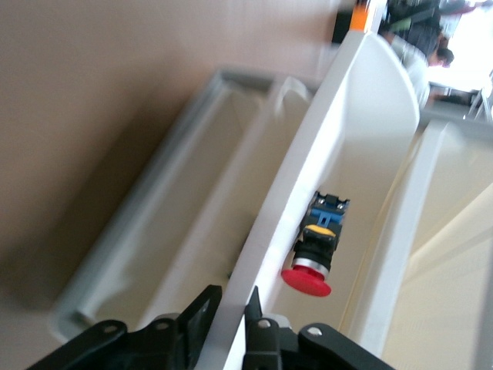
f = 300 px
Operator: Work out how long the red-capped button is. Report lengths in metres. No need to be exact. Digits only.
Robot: 0.03
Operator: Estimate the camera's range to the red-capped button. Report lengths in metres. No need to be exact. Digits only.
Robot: 0.21
